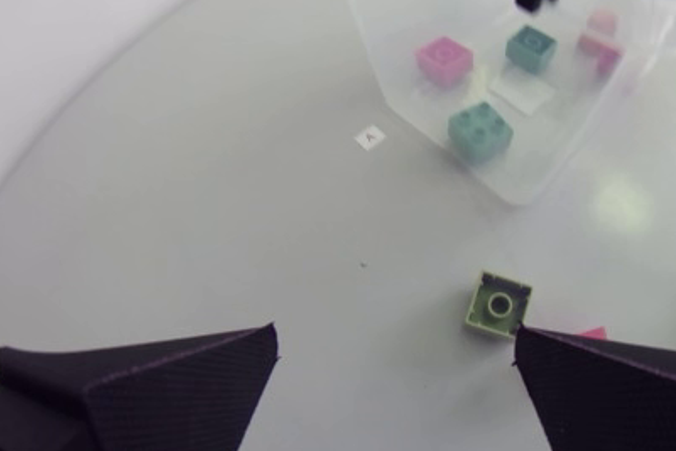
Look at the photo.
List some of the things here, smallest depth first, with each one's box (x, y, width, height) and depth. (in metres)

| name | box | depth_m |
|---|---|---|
| teal toy block | [465, 272, 67, 68] | 0.204 |
| small white paper label | [355, 125, 30, 25] | 0.271 |

